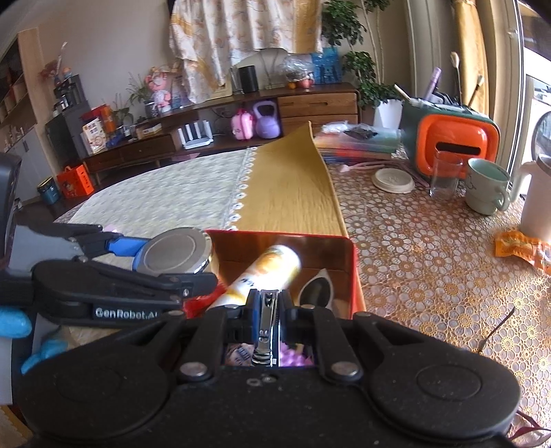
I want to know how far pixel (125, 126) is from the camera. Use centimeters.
200.4 centimeters

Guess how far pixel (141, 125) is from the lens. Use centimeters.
176.2 centimeters

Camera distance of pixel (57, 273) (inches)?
4.0 inches

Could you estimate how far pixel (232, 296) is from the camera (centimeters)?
23.1 centimeters

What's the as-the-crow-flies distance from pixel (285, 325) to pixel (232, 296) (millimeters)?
138 millimeters

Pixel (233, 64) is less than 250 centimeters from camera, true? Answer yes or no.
yes

